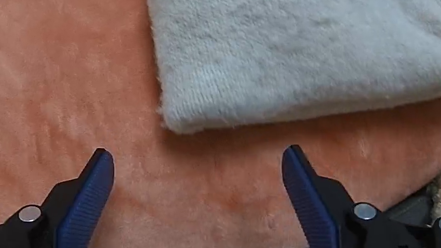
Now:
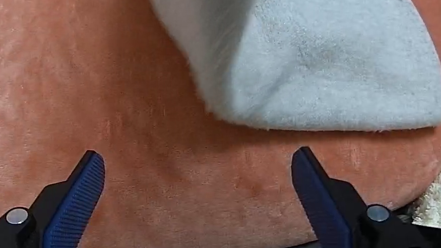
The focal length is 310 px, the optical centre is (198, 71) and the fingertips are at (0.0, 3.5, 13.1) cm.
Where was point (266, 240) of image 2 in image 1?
out of view
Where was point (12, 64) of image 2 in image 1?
out of view
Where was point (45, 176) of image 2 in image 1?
out of view
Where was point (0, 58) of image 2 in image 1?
out of view
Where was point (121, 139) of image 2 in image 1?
[51, 156]
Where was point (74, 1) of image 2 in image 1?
out of view
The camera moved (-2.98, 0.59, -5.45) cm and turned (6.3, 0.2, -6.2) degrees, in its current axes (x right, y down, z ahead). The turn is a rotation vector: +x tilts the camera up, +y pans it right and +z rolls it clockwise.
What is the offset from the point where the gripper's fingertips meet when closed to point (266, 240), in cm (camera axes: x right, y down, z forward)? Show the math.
In image 1: out of view, so can't triangulate
Depth ≈ 18.8 cm
Right of the camera ≈ 4.7 cm
Down from the camera ≈ 11.7 cm
Offset = (right, down, depth) − fingertips = (4.7, 11.7, 18.8) − (0.0, 3.5, 13.1) = (4.7, 8.2, 5.7) cm
Between the fingers? no
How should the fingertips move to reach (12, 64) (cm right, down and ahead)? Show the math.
In image 1: out of view, so can't triangulate
Depth ≈ 18.8 cm
Right of the camera ≈ -12.9 cm
Down from the camera ≈ -0.5 cm
Offset = (right, down, depth) − fingertips = (-12.9, -0.5, 18.8) − (0.0, 3.5, 13.1) = (-12.9, -4.0, 5.7) cm
Between the fingers? no
